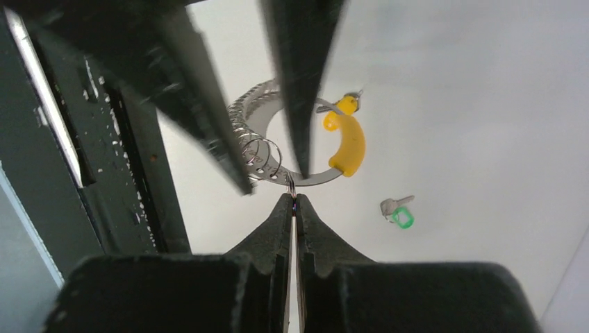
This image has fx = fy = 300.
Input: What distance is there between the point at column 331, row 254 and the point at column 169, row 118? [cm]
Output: about 5.9 cm
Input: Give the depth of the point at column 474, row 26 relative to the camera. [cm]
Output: about 34.0 cm
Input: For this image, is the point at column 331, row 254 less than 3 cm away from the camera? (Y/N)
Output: N
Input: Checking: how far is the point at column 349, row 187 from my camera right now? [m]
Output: about 0.405 m
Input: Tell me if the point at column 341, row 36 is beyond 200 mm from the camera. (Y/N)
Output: Y
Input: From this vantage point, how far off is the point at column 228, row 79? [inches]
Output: about 12.4 in
